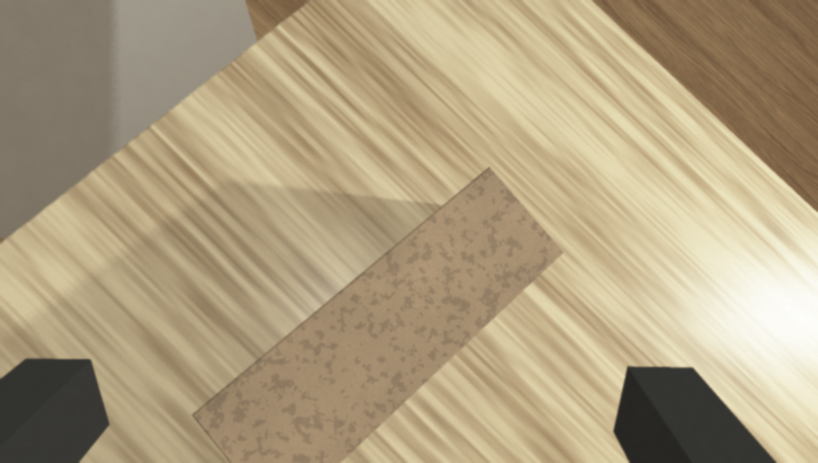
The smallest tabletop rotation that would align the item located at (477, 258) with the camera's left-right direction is 41°.
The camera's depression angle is 76°.
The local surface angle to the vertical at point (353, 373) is 90°.
